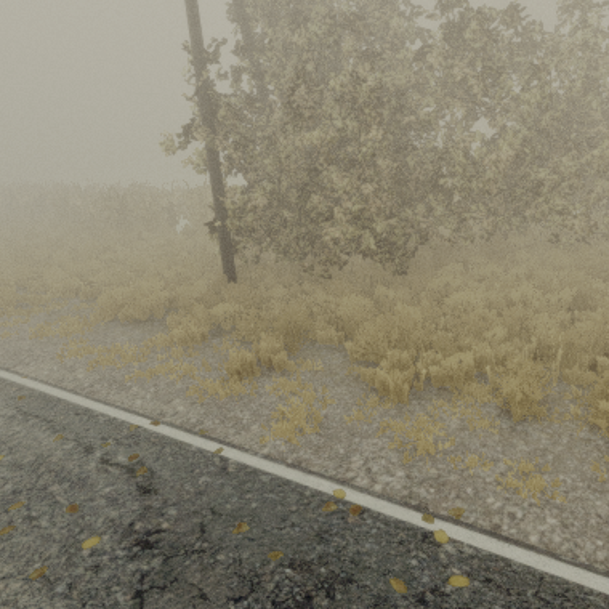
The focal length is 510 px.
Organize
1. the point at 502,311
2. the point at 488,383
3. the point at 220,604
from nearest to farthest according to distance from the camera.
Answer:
the point at 220,604 → the point at 488,383 → the point at 502,311

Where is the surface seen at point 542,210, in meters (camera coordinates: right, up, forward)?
(5.14, 2.01, 10.91)

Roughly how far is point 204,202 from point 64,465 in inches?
549

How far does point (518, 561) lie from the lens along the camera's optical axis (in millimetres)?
3972

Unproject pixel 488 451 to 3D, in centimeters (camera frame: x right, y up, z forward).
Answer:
(204, -162, 554)

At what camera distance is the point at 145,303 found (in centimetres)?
1076

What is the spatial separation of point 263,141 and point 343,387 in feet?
23.5

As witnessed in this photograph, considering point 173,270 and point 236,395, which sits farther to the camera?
point 173,270

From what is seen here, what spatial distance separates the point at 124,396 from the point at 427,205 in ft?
24.1

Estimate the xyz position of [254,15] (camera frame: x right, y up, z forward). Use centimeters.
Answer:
(-117, 685, 1242)

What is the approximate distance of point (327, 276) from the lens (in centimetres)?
1088

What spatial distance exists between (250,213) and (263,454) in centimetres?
659

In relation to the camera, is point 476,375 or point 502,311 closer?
point 476,375

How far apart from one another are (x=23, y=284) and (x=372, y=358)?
12.0 meters

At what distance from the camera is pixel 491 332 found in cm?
787

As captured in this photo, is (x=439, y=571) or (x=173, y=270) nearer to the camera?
(x=439, y=571)

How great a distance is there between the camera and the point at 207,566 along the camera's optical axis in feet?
14.0

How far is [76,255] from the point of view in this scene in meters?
17.1

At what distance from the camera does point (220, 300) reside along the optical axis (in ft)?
35.5

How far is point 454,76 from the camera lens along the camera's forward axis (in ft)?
32.1

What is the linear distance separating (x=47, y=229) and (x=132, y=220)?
365cm

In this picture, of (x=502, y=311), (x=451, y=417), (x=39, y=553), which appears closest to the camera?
(x=39, y=553)

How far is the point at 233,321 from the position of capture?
1037 cm
